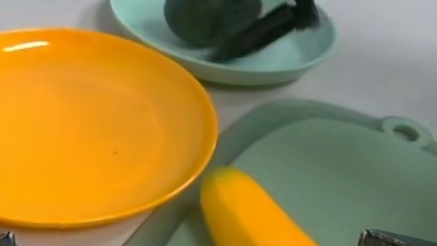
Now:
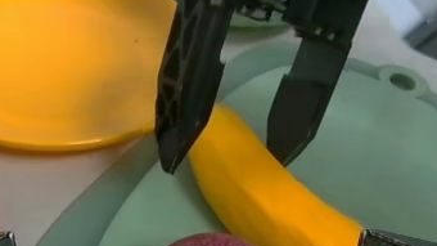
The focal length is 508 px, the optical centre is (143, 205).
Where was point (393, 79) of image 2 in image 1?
[397, 130]
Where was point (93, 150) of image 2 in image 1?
[109, 224]
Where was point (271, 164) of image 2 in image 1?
[296, 233]
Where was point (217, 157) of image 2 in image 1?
[240, 230]
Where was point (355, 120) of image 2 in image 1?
[366, 177]
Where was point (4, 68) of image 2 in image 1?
[15, 142]
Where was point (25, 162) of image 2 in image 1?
[42, 241]
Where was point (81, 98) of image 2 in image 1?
[94, 169]
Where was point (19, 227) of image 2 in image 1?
out of view
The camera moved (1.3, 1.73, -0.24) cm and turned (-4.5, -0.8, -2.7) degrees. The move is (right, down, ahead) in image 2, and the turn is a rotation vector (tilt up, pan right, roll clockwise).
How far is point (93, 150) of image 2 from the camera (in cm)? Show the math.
Match in image 1: (109, 224)
Lens distortion: small
With the camera's turn undone = (109, 224) rotated by (4.5, 0.8, 2.7) degrees = (116, 183)
Parallax in y = 183 - 150 = 33 px
Pixels from centre = 183 - 205 = -22 px
Depth = (focal length * move down - pixels from centre * move ahead) / parallax = (508 * 1.73 - (-22) * (-0.24)) / 33 = (878.84 - 5.28) / 33 = 873.56 / 33 = 26.5 cm
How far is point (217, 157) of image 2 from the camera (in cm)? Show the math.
Match in image 1: (240, 230)
Lens distortion: small
With the camera's turn undone = (240, 230) rotated by (4.5, 0.8, 2.7) degrees = (247, 195)
Parallax in y = 195 - 157 = 38 px
Pixels from centre = 195 - 205 = -10 px
Depth = (focal length * move down - pixels from centre * move ahead) / parallax = (508 * 1.73 - (-10) * (-0.24)) / 38 = (878.84 - 2.4) / 38 = 876.44 / 38 = 23.1 cm
